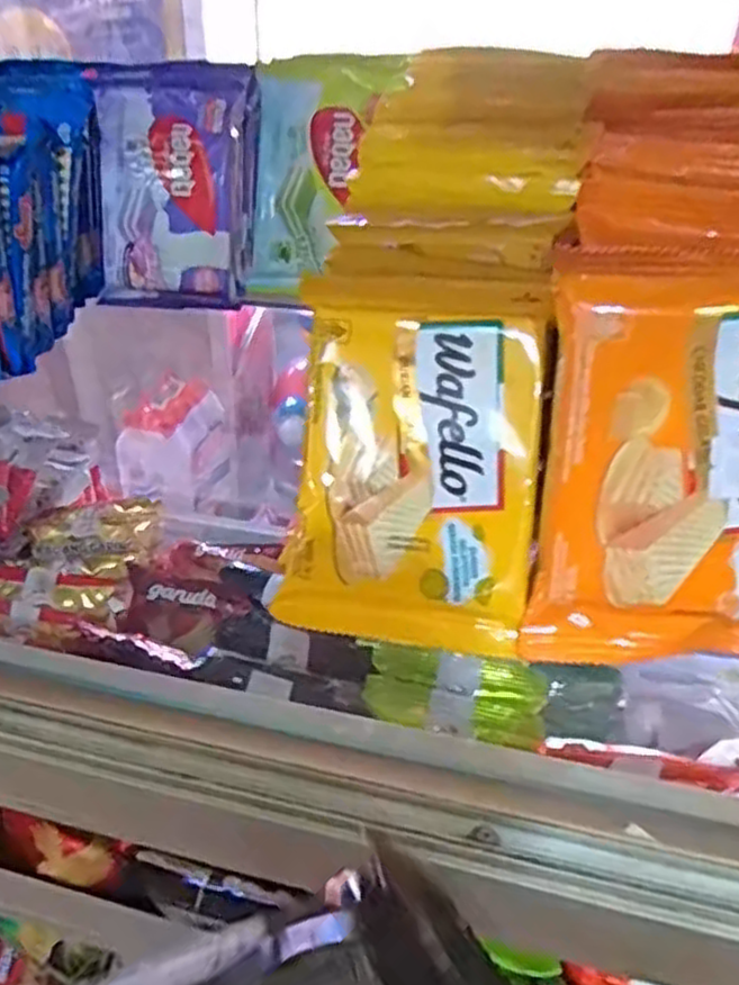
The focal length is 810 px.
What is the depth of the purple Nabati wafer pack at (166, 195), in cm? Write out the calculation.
Edge pixels: (175, 61), (175, 293)
Physical size: about 14.9 cm
Size in pixels = 293 - 61 = 232 px
Distance = focal length * physical size / size in pixels = 810 * 14.9 / 232 = 52.0 cm
